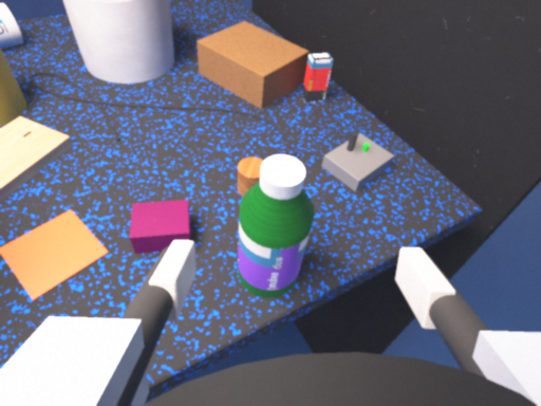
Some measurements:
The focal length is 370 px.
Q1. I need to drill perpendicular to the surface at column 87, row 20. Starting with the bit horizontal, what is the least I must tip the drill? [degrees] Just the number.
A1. 1

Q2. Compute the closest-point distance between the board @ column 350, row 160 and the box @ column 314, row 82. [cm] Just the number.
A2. 9.7

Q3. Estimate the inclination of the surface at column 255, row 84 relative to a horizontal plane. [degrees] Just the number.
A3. 90

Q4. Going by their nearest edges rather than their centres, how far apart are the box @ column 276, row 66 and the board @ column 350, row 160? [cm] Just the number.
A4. 12.8

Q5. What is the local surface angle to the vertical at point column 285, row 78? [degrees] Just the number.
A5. 0

